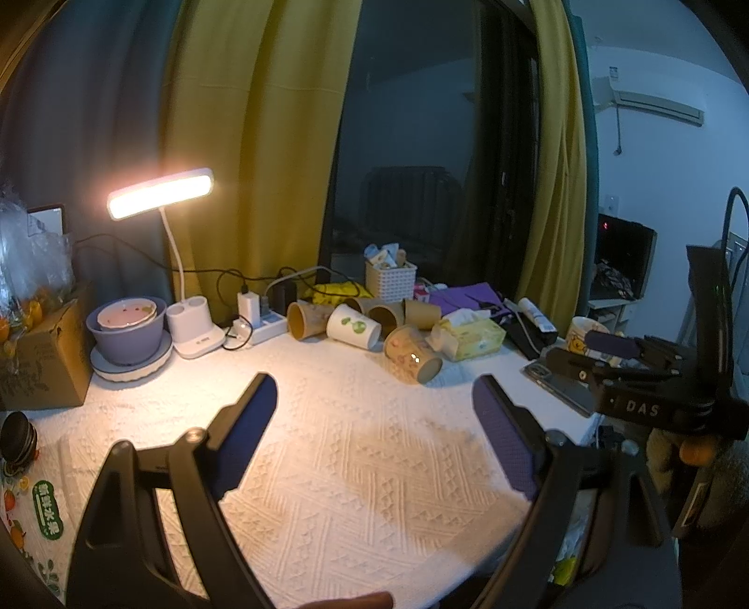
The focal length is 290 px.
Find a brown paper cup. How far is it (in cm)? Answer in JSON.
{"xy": [308, 320], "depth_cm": 51.7}
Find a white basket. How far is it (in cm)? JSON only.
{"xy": [391, 284], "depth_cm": 64.5}
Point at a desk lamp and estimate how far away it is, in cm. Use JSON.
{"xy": [196, 335], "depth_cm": 46.2}
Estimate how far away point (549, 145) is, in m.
0.848
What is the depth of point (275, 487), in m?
0.240
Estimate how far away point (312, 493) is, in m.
0.241
